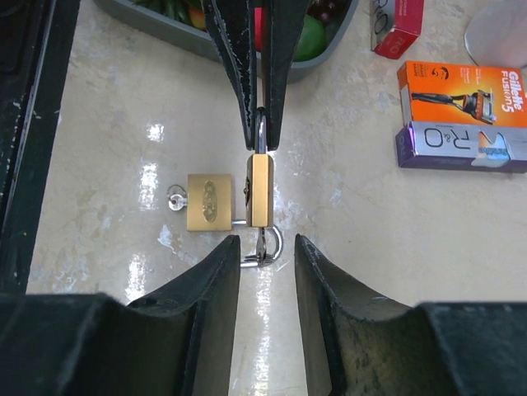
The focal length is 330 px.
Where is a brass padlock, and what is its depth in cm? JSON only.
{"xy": [209, 204], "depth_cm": 36.9}
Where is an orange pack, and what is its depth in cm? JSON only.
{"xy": [440, 92], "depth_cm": 43.6}
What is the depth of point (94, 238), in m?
0.36
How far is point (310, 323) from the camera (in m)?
0.09
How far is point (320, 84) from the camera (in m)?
0.44
